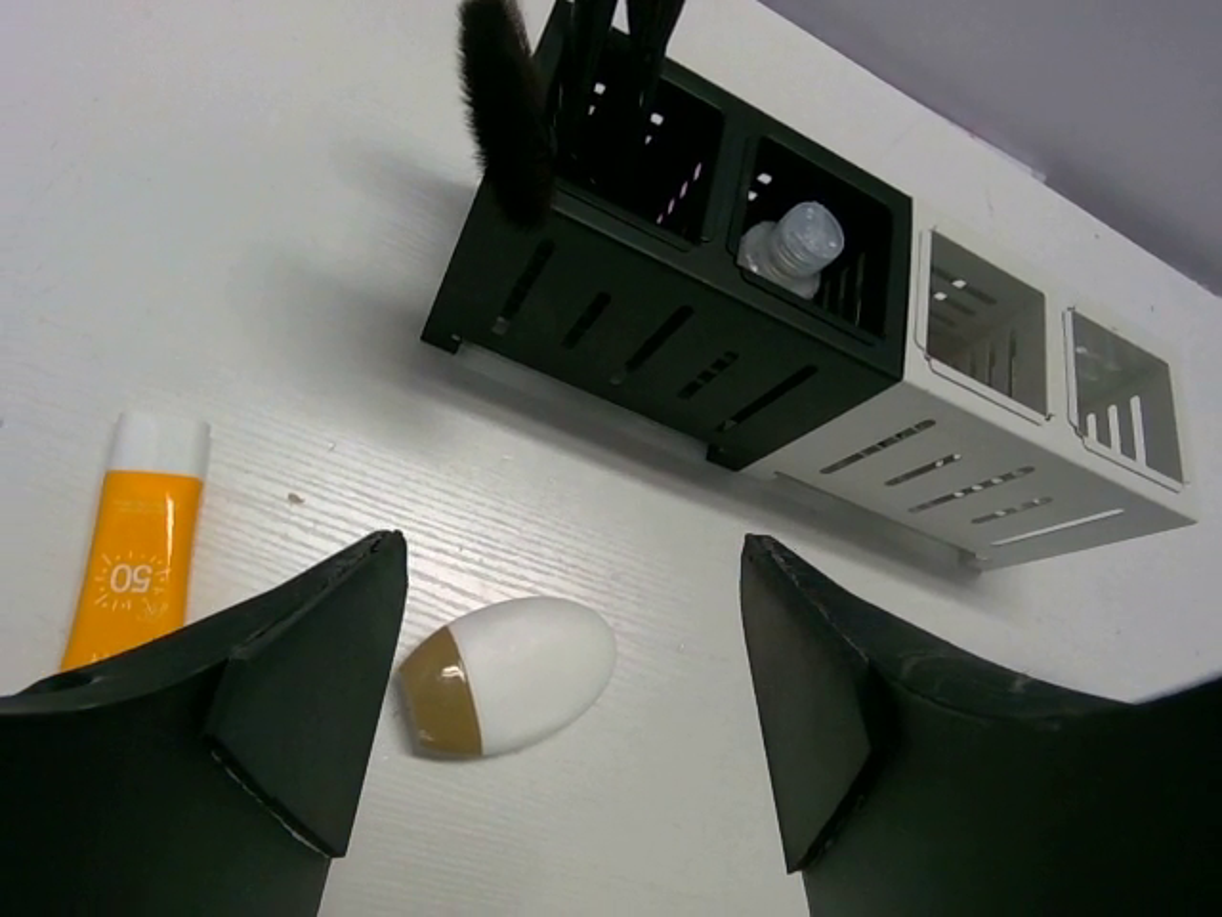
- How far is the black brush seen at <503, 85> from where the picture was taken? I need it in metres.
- about 0.232m
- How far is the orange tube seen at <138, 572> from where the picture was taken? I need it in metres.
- about 0.285m
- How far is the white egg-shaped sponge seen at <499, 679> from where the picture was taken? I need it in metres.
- about 0.317m
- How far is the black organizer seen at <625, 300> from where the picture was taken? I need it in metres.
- about 0.309m
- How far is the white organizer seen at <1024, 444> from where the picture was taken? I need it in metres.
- about 0.339m
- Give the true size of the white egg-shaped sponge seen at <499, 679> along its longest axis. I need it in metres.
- about 0.097m
